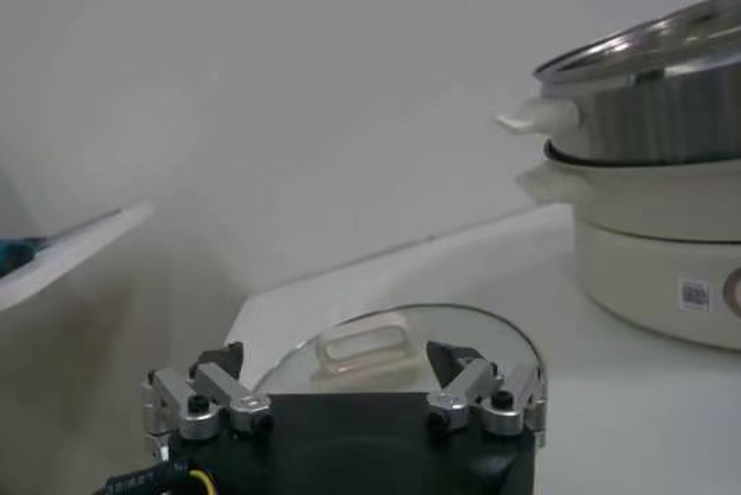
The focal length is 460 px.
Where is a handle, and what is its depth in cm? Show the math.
Location: (545, 116)
Edges: (497, 116), (580, 116)
Size in pixels = 580 − 497 = 83 px
Actual size ≈ 6.9 cm
Depth = focal length × actual size ÷ size in pixels = 460 × 6.9 ÷ 83 = 38.2 cm
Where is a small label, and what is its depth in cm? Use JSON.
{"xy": [692, 287], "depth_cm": 31.1}
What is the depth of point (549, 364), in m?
0.376
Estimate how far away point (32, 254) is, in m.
0.499
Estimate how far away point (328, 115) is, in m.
0.690
